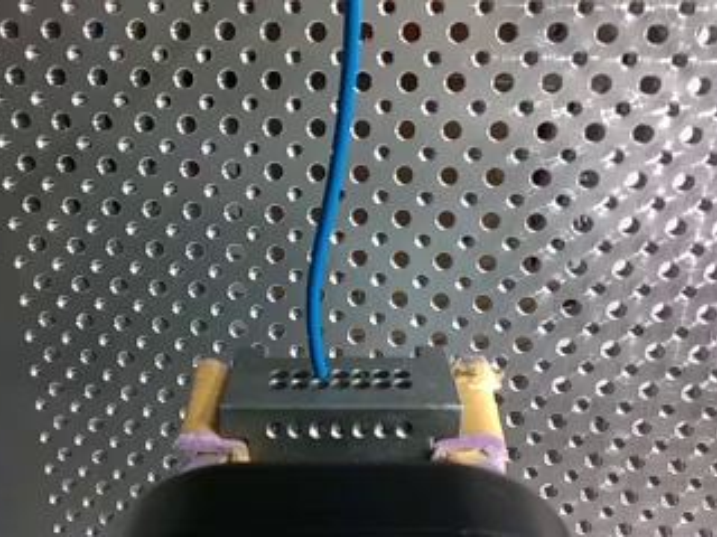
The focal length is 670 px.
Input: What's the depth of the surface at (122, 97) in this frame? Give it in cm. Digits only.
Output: 31
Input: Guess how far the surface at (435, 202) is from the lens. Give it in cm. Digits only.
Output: 31
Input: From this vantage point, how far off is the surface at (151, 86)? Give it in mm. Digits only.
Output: 306
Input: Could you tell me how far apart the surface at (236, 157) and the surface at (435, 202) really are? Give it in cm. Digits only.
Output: 9
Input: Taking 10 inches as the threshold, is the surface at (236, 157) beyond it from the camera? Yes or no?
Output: Yes.
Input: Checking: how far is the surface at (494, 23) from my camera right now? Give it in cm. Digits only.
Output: 29
